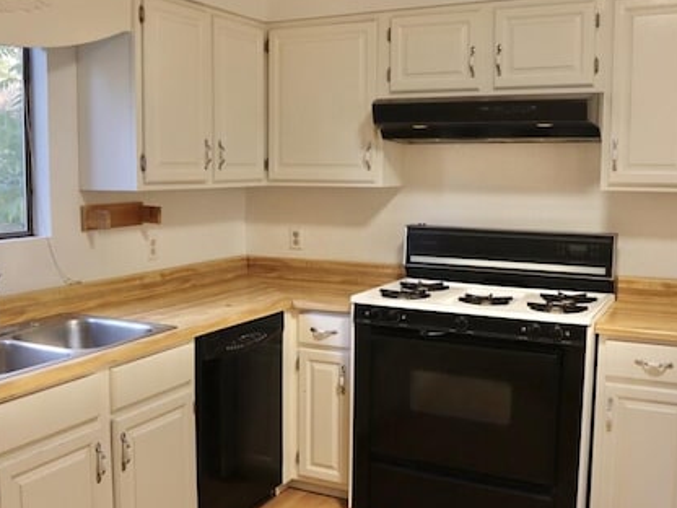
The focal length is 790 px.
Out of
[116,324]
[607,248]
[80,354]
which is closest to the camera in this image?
[80,354]

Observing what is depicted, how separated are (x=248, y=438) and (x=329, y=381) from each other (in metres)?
0.43

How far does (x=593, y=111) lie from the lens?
3196mm

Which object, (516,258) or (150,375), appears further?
(516,258)

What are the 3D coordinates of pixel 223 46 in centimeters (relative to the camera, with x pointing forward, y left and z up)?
(341, 50, 90)

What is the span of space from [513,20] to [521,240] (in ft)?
3.00

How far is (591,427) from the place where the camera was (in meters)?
2.93

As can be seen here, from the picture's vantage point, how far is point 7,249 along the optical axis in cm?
274

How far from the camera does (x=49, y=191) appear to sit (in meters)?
2.91

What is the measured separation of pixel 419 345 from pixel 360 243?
92 centimetres

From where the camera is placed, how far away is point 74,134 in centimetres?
301

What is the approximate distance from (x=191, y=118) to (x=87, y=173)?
1.59ft

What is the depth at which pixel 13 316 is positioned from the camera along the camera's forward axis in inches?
108

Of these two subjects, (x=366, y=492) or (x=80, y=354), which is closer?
(x=80, y=354)

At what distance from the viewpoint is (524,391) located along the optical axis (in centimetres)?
293

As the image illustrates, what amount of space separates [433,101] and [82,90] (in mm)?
1415

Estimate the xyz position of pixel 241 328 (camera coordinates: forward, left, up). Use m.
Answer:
(3.02, 0.37, -0.28)

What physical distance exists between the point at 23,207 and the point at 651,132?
239 cm

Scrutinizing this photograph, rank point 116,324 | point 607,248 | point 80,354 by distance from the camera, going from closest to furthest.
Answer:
point 80,354 → point 116,324 → point 607,248

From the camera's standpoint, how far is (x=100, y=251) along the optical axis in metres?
3.14

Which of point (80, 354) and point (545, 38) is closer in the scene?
point (80, 354)

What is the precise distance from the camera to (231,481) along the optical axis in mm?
3065

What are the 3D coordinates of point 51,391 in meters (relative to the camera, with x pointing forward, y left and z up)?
(2.18, 0.81, -0.39)
